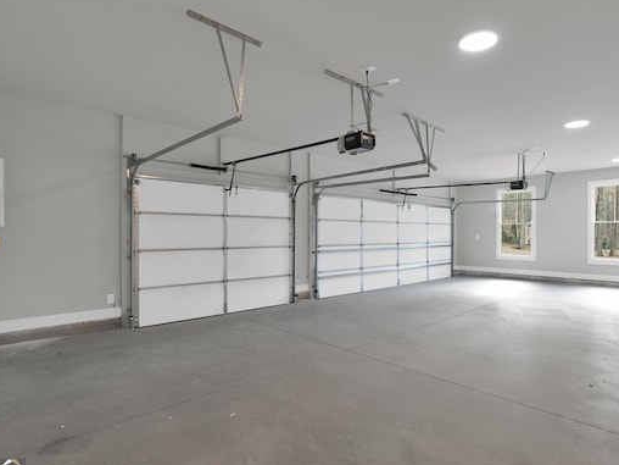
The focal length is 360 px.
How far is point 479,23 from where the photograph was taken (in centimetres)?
247

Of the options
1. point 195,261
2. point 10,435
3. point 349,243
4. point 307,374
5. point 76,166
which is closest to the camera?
point 10,435

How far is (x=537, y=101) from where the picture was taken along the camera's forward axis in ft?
13.0

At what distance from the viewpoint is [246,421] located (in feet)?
8.14

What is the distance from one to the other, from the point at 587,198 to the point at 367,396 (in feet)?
28.8

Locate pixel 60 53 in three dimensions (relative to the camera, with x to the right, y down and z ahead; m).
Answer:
(-2.14, -1.55, 3.28)

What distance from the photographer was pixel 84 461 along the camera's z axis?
212cm

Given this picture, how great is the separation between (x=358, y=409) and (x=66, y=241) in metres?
4.05

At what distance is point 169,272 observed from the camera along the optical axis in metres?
5.31

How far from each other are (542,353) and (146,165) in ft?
17.7

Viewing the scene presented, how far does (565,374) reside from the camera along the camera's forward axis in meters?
3.10

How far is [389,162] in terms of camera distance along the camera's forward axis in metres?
7.93

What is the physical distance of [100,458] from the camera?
2148 millimetres

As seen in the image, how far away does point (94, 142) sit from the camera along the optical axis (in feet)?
15.8

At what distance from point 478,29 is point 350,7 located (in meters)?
0.99

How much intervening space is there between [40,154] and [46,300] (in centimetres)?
172

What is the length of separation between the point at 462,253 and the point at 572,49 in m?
8.70

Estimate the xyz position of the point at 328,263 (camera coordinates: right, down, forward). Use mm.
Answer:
(399, 603, 7234)

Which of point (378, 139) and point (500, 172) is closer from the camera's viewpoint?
point (378, 139)

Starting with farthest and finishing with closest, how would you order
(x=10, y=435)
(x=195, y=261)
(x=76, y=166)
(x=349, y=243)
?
(x=349, y=243) → (x=195, y=261) → (x=76, y=166) → (x=10, y=435)

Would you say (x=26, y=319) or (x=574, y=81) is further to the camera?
(x=26, y=319)

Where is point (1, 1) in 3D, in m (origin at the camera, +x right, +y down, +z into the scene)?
(-2.04, -1.54, 2.56)

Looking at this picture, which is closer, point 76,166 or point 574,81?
point 574,81
